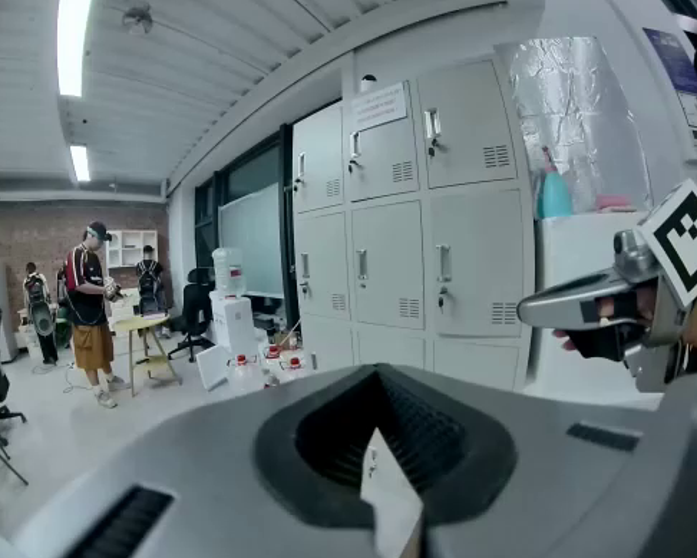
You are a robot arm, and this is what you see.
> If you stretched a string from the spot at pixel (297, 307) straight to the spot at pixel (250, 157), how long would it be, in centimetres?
204 centimetres
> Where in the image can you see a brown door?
This image doesn't seem to have a brown door in it.
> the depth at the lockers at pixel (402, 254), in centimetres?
68 centimetres
